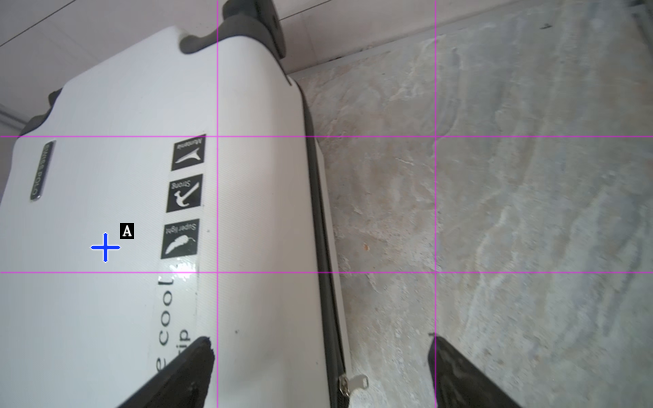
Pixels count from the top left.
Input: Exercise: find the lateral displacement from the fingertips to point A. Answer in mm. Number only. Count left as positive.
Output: +146
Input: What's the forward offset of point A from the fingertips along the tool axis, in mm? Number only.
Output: 77
